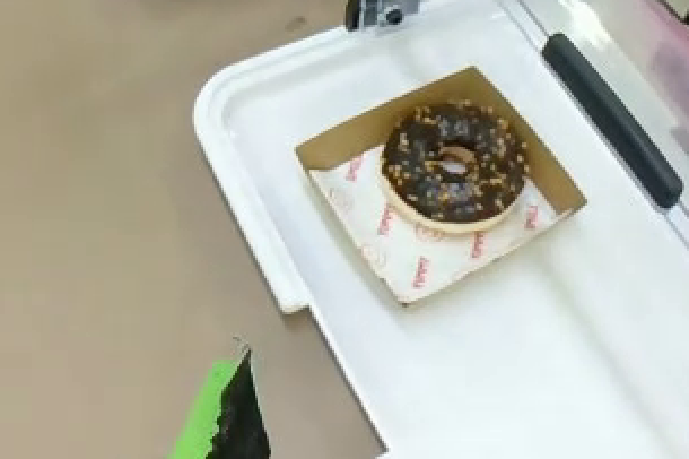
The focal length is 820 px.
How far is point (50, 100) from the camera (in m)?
0.539
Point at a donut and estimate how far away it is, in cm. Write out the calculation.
Pixel: (452, 157)
Edges: (382, 167), (525, 167)
Span in pixels = 525 - 382 = 143 px
Physical span ≈ 9.1 cm
Depth = focal length × physical span / span in pixels = 820 × 9.1 / 143 = 52.2 cm
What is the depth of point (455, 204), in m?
0.504
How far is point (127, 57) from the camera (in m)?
0.569
